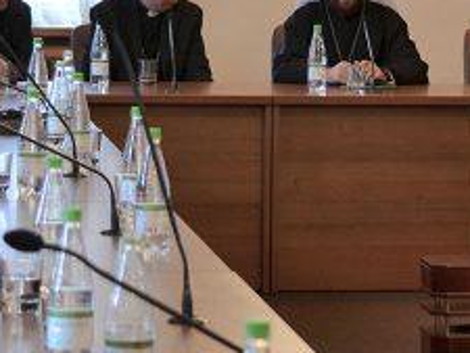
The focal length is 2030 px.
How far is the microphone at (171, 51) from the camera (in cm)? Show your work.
Opposite edges: (169, 15), (174, 87)
Physical size parallel to the image plane ≈ 31.3 cm
Size in the image = √((174 − 169)² + (87 − 15)²) = 72 px
Distance from the camera = focal length × physical size ÷ size in the image = 2030 × 31.3 ÷ 72 = 882.5 cm
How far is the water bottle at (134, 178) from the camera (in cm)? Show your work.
Opposite edges: (135, 105), (127, 235)
Physical size parallel to the image plane ≈ 33.6 cm
Size in the image = √((135 − 127)² + (235 − 105)²) = 130 px
Distance from the camera = focal length × physical size ÷ size in the image = 2030 × 33.6 ÷ 130 = 524.7 cm
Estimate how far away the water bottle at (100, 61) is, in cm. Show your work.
Opposite edges: (100, 24), (100, 92)
Physical size parallel to the image plane ≈ 28.2 cm
Size in the image = 92 − 24 = 68 px
Distance from the camera = focal length × physical size ÷ size in the image = 2030 × 28.2 ÷ 68 = 841.9 cm
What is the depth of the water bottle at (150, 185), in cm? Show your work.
Opposite edges: (149, 127), (163, 258)
Physical size parallel to the image plane ≈ 29.5 cm
Size in the image = √((163 − 149)² + (258 − 127)²) = 132 px
Distance from the camera = focal length × physical size ÷ size in the image = 2030 × 29.5 ÷ 132 = 453.7 cm
